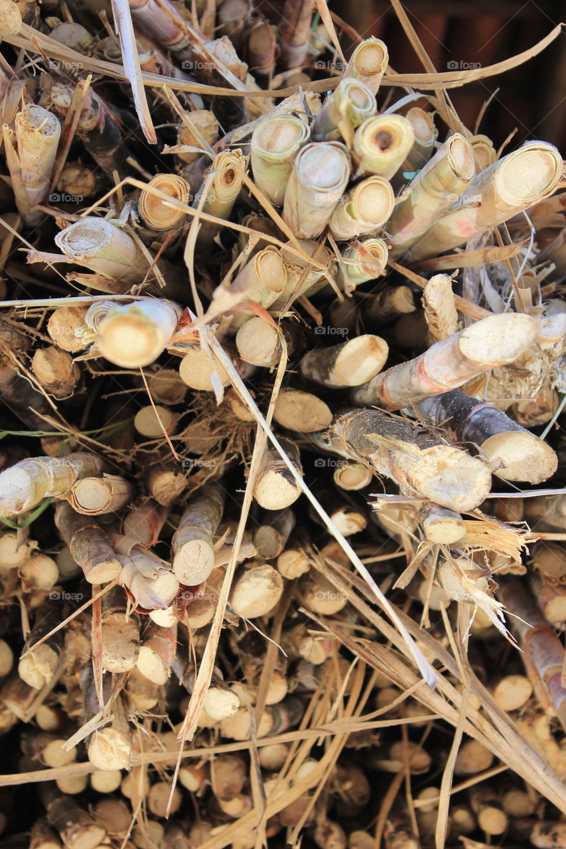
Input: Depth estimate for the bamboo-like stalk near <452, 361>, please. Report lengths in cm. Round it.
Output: The photo places the bamboo-like stalk near <452, 361> at a depth of 47 cm.
